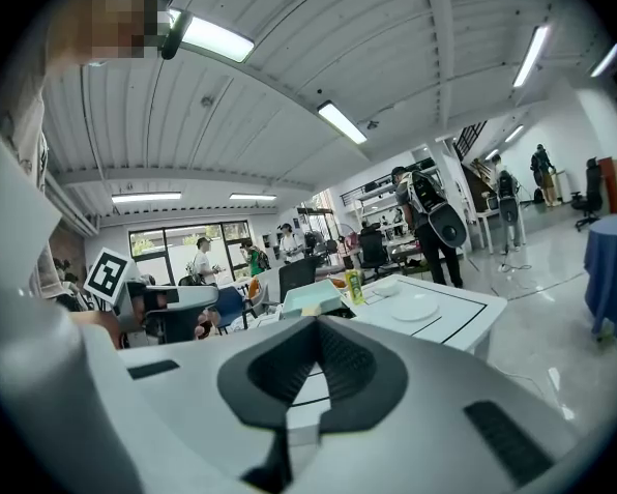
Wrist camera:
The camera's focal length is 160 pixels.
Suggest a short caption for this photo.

Gripper's view of a busy robotics workspace

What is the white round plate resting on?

The plate is resting on a white table with black lines.

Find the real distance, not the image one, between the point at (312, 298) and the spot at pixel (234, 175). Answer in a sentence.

I get 3.14 m.

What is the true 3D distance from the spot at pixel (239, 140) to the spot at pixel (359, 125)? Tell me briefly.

Somewhere around 2.03 m.

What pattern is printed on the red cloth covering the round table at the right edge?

The cloth on that table is blue, not red, and no pattern is plain to see on it.

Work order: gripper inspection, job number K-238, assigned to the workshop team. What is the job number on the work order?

K-238

